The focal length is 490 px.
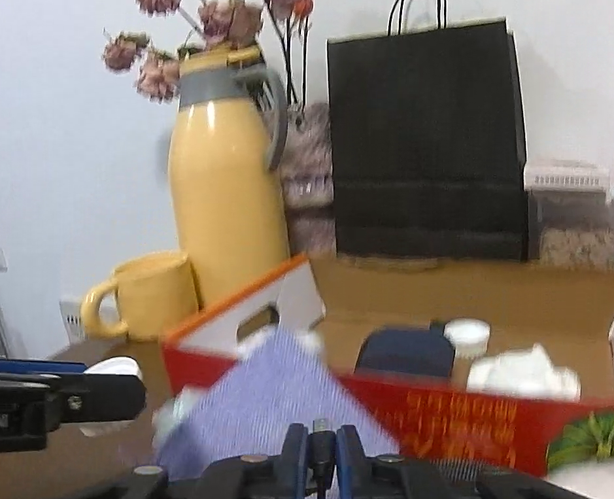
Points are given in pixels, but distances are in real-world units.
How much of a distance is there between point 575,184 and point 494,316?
17.6 cm

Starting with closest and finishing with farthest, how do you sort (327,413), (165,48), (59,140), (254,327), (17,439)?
1. (17,439)
2. (327,413)
3. (254,327)
4. (165,48)
5. (59,140)

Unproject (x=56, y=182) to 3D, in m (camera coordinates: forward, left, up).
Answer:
(1.174, 0.663, 0.197)

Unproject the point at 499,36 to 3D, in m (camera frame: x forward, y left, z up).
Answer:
(0.499, -0.218, 0.254)

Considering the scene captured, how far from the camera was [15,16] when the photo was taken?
1.131 metres

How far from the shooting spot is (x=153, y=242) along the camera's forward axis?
103.3cm

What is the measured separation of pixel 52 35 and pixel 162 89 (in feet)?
2.359

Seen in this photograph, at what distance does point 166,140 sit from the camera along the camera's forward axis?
37.17 inches

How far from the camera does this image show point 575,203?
49.6cm

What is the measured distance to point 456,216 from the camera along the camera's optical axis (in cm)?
58.8

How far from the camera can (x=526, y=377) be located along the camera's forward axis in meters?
0.293

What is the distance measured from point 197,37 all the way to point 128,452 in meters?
0.743

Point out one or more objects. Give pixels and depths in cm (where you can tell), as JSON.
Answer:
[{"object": "red box", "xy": [613, 424], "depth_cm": 19.3}, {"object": "black cable plug", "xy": [321, 448]}]

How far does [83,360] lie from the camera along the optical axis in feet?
1.636

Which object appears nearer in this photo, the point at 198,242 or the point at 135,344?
the point at 135,344

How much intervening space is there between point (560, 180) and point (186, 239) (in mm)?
438

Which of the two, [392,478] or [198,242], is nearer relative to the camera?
[392,478]

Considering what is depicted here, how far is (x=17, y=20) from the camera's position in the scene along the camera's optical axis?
1130 mm
